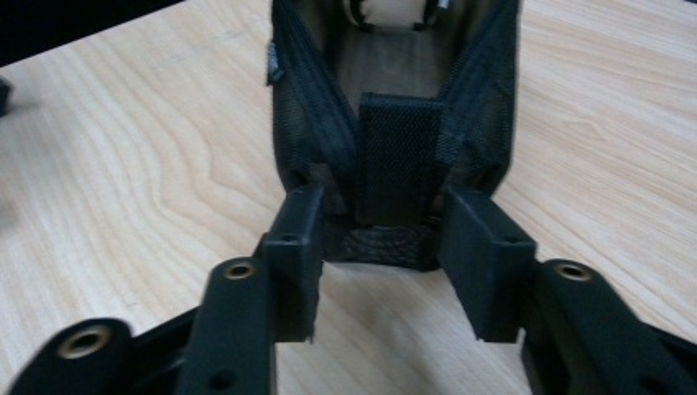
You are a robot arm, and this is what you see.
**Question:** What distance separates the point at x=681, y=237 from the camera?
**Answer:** 151 mm.

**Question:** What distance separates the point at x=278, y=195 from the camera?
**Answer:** 172 mm.

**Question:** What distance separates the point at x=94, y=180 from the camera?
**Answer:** 182 mm.

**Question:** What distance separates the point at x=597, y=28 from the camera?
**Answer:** 257 mm.

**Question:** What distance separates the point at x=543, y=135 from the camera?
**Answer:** 191 mm.

